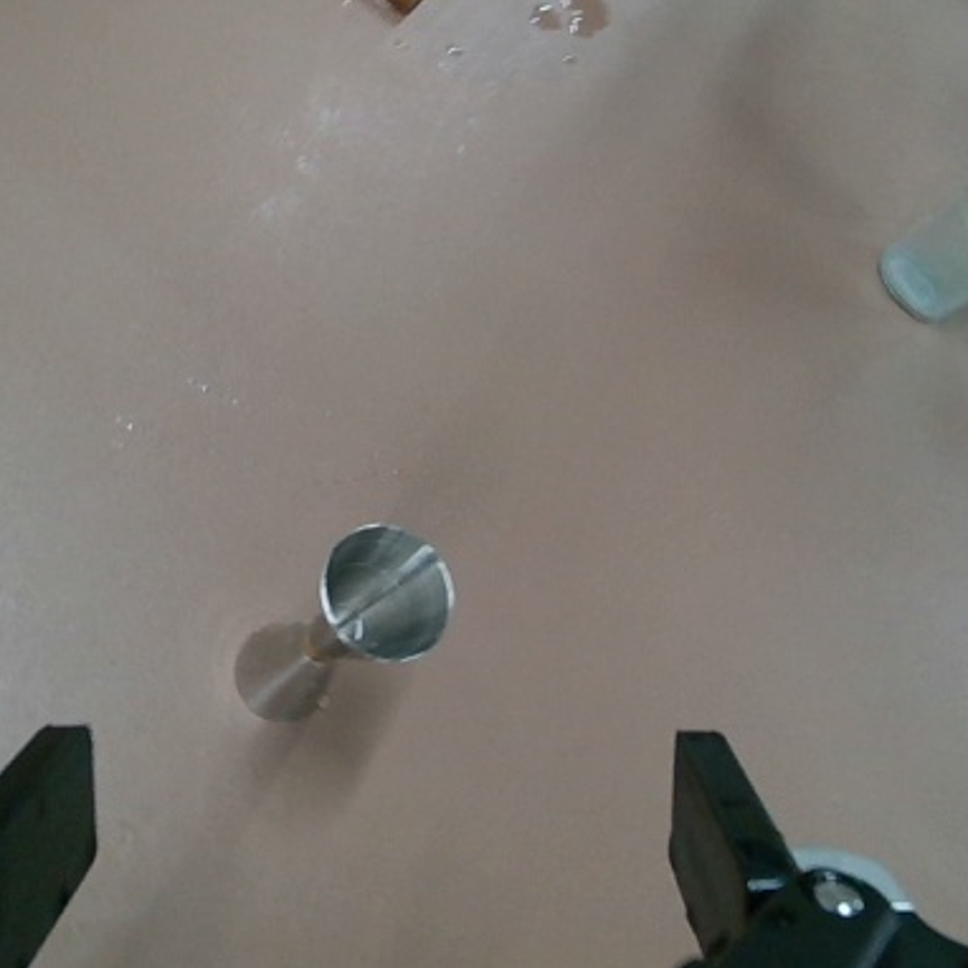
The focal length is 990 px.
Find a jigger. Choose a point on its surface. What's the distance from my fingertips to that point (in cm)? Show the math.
Where the fingertips would meet: at (388, 747), depth: about 16.4 cm
Jigger: at (297, 655), depth: about 42.4 cm
Ahead = object depth - fingertip depth = 42.4 - 16.4 = 26.0 cm
Right of the fingertips: about -5.6 cm
Down from the fingertips: about 5.8 cm
Total distance = sqrt(ahead^2 + right^2 + down^2) = sqrt(26.0^2 + (-5.6)^2 + 5.8^2) = 27.2 cm
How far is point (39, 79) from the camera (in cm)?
50.3
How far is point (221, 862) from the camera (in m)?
0.372
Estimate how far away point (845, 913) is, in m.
0.100
